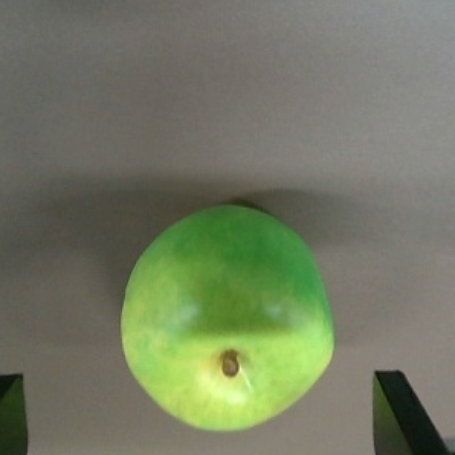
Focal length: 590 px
How wide does the hand have to open to take the apple at pixel (228, 327)? Tell me briefly.

3.2 inches

distance from camera to the apple at pixel (228, 327)? Tell me briefly.

The camera is 7.9 inches from the apple at pixel (228, 327).

